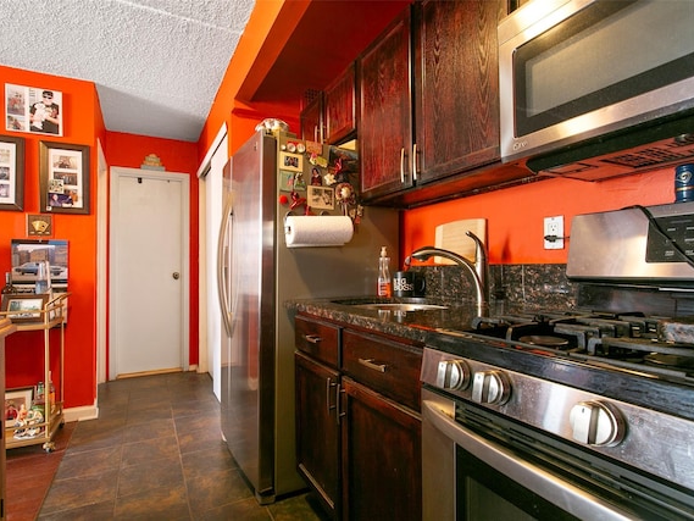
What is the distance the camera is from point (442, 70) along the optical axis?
136 centimetres

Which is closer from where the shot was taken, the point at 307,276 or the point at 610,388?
the point at 610,388

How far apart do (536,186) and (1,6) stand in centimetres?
291

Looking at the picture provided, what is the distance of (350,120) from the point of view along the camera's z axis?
1.99m

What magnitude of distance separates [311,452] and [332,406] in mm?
326

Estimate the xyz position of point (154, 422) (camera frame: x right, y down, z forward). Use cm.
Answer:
(-137, 115, 263)

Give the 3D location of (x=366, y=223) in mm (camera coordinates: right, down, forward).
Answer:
(102, -194, 1975)

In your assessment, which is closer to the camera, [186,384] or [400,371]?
[400,371]

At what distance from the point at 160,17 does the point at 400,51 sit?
4.98 ft

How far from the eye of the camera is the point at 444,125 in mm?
1361

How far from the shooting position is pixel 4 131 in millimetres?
2569

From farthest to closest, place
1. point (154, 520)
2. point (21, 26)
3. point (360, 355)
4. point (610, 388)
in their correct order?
point (21, 26) → point (154, 520) → point (360, 355) → point (610, 388)

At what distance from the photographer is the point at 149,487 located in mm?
1853

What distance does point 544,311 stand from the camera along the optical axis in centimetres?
112

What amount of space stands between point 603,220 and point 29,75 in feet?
11.9

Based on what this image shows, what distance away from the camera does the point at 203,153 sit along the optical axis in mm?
3799

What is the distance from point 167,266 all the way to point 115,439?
78.2 inches

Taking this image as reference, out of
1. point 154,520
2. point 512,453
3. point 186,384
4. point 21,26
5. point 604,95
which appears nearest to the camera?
point 512,453

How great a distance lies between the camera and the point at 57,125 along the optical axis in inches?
107

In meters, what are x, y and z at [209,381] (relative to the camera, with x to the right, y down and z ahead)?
(-1.35, 1.19, 3.65)

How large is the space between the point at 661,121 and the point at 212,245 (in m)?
3.41

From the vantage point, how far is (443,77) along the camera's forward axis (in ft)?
4.44

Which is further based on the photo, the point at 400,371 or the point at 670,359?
the point at 400,371
